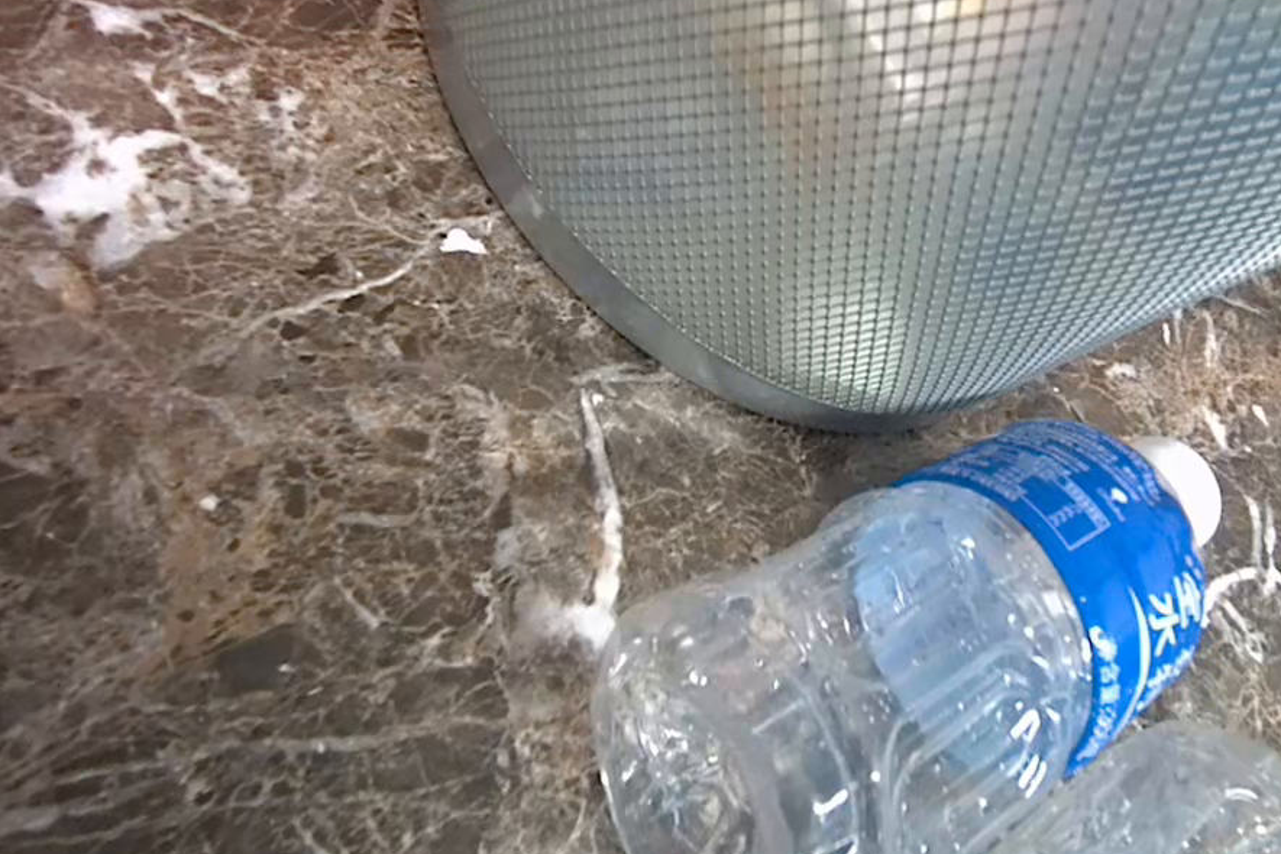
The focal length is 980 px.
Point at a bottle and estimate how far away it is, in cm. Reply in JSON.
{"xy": [854, 698], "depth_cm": 15.4}
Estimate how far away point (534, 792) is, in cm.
18.0
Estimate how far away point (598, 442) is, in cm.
21.3
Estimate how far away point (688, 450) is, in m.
0.23
